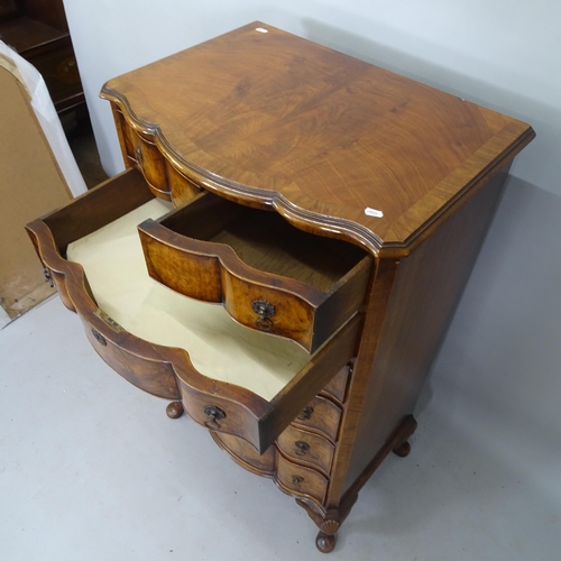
How far from the camera would you say the walnut chest of drawers at (284, 248) is?
Answer: ~5.8 feet.
